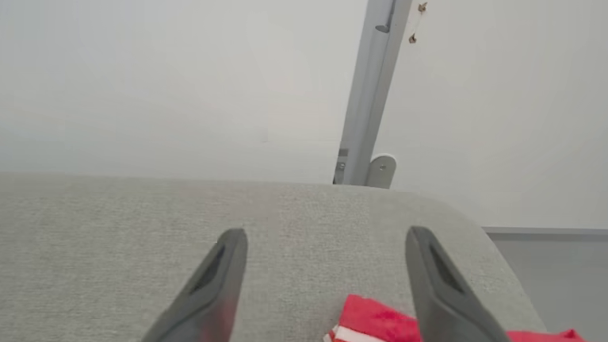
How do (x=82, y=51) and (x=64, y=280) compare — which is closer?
(x=64, y=280)

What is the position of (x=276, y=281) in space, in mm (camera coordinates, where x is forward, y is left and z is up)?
(302, 21, -85)

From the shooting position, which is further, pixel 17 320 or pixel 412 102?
pixel 412 102

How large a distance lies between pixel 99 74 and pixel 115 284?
26.2 cm

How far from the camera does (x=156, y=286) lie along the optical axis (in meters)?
0.278

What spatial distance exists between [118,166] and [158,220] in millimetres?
215

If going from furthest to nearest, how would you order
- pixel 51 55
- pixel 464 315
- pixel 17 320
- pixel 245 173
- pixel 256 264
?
pixel 245 173 > pixel 51 55 > pixel 256 264 > pixel 17 320 > pixel 464 315

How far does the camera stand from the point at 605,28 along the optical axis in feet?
1.917

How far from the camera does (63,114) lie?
45.4 cm

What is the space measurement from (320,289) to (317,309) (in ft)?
0.061

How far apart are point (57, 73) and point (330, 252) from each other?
0.348 m

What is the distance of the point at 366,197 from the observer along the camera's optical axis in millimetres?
417

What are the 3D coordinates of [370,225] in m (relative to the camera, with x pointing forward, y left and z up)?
(0.378, -0.065, -0.053)

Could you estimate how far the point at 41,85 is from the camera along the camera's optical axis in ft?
1.408

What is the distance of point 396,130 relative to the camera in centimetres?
64.4

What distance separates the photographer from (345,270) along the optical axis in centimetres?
32.3

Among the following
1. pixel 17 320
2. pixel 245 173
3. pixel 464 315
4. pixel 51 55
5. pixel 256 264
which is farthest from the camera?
pixel 245 173

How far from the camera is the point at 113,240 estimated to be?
12.09 inches

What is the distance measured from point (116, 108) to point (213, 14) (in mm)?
160

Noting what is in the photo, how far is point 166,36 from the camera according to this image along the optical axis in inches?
16.68

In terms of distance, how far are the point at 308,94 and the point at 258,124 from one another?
7.6 centimetres

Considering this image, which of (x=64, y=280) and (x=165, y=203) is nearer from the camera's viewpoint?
(x=64, y=280)

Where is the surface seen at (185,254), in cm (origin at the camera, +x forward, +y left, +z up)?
(30.7, 9.2, -6.5)
